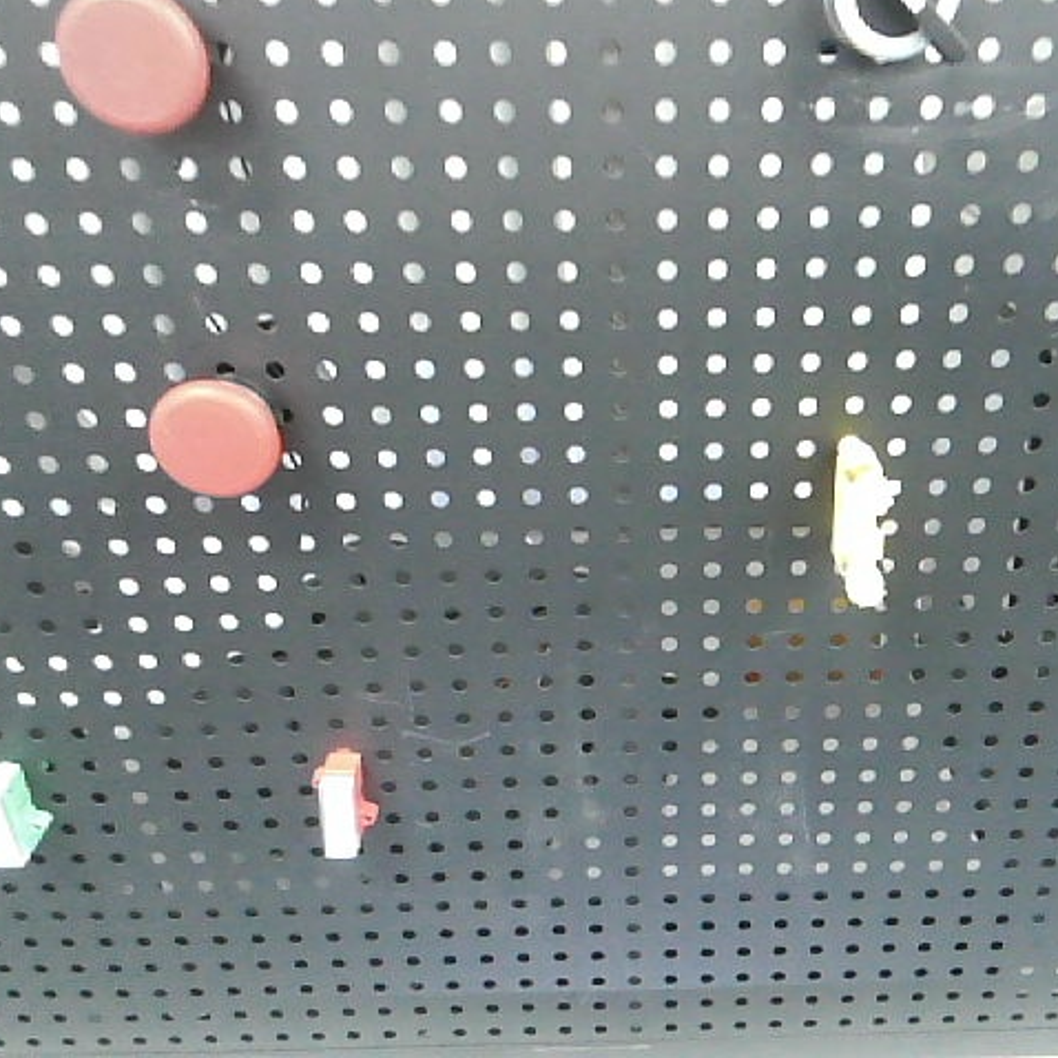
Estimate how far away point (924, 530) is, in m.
0.389
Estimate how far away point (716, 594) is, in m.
0.400
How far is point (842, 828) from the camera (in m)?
0.447
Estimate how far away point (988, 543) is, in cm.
39.4
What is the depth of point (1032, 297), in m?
0.355
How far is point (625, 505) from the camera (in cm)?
38.3
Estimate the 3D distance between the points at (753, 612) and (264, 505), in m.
0.177
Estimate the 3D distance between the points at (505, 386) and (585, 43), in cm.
10.8
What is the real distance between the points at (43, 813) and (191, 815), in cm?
5.4
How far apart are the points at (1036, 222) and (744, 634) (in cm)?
17.4
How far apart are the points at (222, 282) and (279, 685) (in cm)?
15.1
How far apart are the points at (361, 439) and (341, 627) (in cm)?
7.5
